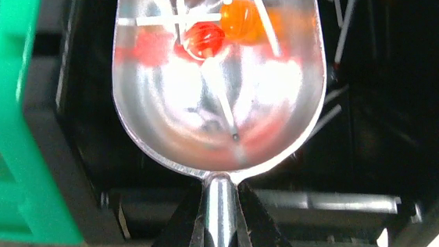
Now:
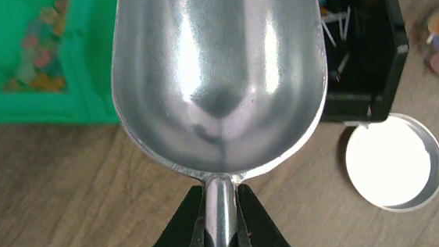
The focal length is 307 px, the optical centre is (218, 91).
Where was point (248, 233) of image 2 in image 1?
on the gripper
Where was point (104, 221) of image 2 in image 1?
out of view
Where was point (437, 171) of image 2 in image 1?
out of view
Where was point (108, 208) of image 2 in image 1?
out of view
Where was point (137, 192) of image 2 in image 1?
out of view
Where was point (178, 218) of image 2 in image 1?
on the gripper
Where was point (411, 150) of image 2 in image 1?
out of view
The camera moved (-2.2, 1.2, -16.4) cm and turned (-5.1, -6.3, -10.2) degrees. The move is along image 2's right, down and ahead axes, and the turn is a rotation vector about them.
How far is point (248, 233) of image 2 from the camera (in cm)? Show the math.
Match in image 1: it moves with the camera, so can't triangulate
Depth ≈ 6.4 cm
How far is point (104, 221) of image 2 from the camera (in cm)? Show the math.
Match in image 1: out of view, so can't triangulate
Depth ≈ 30.5 cm
